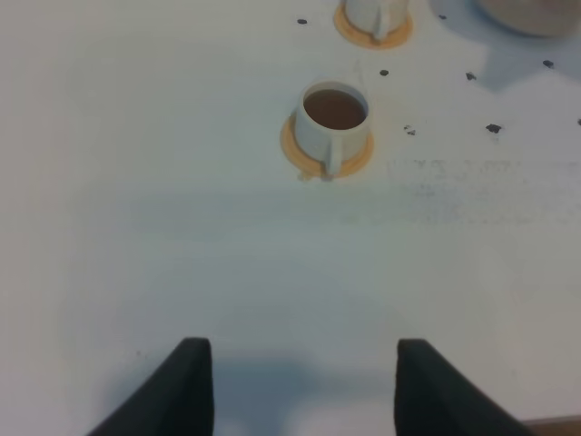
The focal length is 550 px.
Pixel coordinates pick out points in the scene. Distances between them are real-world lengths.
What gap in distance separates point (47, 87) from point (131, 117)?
0.070 meters

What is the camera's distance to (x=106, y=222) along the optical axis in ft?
1.164

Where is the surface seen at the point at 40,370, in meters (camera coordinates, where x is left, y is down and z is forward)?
(0.138, 0.080, 0.301)

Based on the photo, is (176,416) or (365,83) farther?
(365,83)

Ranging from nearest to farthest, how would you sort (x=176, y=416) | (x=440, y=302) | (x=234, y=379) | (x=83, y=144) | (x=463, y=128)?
1. (x=176, y=416)
2. (x=234, y=379)
3. (x=440, y=302)
4. (x=83, y=144)
5. (x=463, y=128)

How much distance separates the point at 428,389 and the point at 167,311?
0.249 meters

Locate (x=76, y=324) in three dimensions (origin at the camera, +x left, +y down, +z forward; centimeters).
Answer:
(12.5, 5.9, 31.6)

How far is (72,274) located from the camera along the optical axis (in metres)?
0.333

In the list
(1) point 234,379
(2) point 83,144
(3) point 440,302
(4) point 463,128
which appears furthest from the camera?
(4) point 463,128

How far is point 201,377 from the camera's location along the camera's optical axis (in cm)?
10.7

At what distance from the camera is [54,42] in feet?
1.455

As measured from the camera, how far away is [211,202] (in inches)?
14.54

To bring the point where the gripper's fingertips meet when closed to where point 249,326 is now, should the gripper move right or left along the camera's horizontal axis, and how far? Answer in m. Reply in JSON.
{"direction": "left", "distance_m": 0.030}

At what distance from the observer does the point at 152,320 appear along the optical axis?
32.1cm

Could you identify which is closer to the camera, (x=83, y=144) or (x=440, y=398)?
(x=440, y=398)

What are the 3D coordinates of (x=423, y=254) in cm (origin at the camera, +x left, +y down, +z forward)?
(-8.4, 2.2, 36.0)

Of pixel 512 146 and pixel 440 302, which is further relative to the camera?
pixel 512 146

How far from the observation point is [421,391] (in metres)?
0.101

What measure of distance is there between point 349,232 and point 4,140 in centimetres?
24.7

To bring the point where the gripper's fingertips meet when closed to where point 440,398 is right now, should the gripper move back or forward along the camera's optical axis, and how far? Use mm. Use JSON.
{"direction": "back", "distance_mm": 31}

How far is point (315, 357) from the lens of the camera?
316 millimetres

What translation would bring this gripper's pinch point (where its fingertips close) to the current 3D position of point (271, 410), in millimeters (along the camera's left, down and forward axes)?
(16, 71, 174)

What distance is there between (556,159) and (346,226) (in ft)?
0.575

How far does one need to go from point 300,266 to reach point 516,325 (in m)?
0.136

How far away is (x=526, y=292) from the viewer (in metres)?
0.351

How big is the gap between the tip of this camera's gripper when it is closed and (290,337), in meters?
0.201
